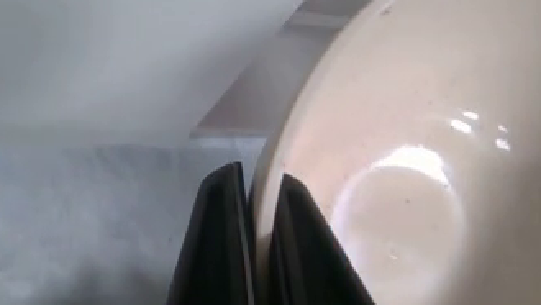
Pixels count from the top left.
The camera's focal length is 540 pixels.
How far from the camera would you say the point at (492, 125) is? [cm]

I'd estimate 17.1 cm.

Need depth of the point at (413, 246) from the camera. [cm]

Approximately 17.5 cm.

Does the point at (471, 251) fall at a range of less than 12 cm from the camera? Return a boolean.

false

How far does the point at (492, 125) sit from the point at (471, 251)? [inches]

Looks like 1.6 in.

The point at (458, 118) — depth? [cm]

Estimated at 16.9 cm.

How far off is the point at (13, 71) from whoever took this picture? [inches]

16.9 in or so.

